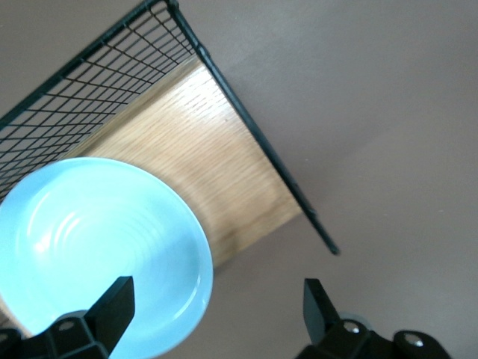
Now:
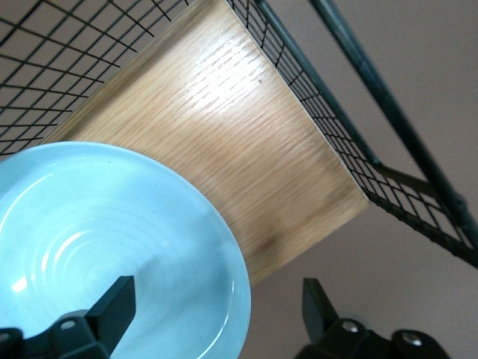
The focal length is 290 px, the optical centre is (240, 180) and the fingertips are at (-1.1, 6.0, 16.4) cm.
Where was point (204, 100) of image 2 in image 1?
[186, 131]
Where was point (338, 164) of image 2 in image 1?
[280, 180]
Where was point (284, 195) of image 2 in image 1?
[241, 201]
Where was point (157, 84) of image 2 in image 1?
[153, 118]
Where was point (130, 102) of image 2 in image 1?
[133, 129]
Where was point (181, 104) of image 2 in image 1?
[169, 132]
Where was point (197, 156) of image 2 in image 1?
[180, 170]
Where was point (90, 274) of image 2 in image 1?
[99, 250]
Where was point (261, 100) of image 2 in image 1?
[226, 133]
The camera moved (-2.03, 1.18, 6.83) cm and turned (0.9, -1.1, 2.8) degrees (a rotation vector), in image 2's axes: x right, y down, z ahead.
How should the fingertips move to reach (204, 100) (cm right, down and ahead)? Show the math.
Match in image 1: (186, 131)
Lens distortion: small
With the camera's turn undone = (186, 131) rotated by (-0.9, 1.1, -2.8) degrees = (190, 138)
Disparity in y = 138 - 100 = 38 px
Pixels from centre = 138 - 180 = -42 px
Depth = (focal length * move down - pixels from centre * move ahead) / disparity = (290 * 1.18 - (-42) * 6.83) / 38 = (342.2 - (-286.86)) / 38 = 629.06 / 38 = 16.6 cm
Right of the camera = (x - centre x) * depth / focal length = (204 - 240) * 16.6 / 290 = -2.1 cm
Down from the camera = (y - centre y) * depth / focal length = (100 - 180) * 16.6 / 290 = -4.6 cm
From the fingertips = (right, down, depth) - fingertips = (-2.1, -4.6, 16.6) - (-1.1, 6.0, 16.4) = (-1.0, -10.6, 0.2) cm
Would closing now pinch that exact spot? no
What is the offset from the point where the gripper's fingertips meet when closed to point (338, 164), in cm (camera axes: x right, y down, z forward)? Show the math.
Match in image 1: (280, 180)
Lens distortion: small
With the camera's turn undone = (280, 180) rotated by (-0.9, 1.1, -2.8) degrees = (286, 182)
Disparity in x = 286 - 338 = -52 px
Pixels from centre = 286 - 240 = 46 px
Depth = (focal length * move right - pixels from centre * move ahead) / disparity = (290 * (-2.03) - 46 * 6.83) / (-52) = (-588.7 - 314.18) / (-52) = -902.88 / (-52) = 17.4 cm
Right of the camera = (x - centre x) * depth / focal length = (338 - 240) * 17.4 / 290 = 5.9 cm
Down from the camera = (y - centre y) * depth / focal length = (164 - 180) * 17.4 / 290 = -1.0 cm
From the fingertips = (right, down, depth) - fingertips = (5.9, -1.0, 17.4) - (-1.1, 6.0, 16.4) = (7.0, -7.0, 1.0) cm
Would closing now pinch that exact spot? no
